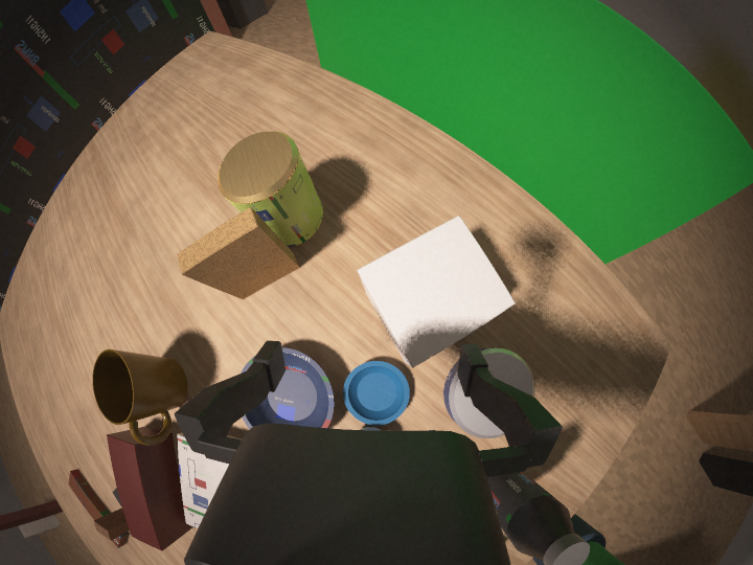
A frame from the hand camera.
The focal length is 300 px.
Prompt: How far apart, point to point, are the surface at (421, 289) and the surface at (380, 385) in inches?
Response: 5

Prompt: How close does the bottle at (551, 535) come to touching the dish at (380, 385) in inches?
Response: 4

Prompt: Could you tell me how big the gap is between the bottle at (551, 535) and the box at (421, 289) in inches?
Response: 6

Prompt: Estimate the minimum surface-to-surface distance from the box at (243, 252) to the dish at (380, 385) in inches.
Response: 5

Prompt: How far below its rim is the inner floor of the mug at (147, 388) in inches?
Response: 4

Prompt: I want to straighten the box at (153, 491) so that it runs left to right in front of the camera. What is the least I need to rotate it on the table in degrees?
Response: 87

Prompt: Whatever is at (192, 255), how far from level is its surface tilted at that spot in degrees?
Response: 0

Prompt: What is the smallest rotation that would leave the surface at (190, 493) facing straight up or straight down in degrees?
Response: 0

